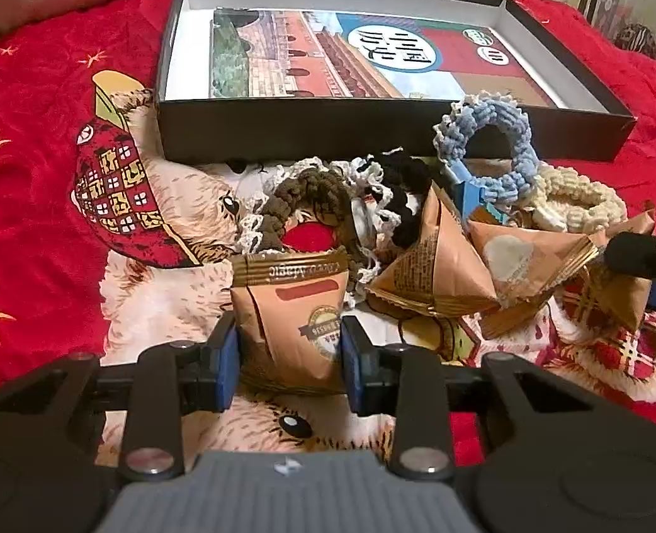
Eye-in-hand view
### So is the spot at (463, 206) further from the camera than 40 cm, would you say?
No

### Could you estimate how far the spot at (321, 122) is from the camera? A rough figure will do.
Estimated at 9 in.

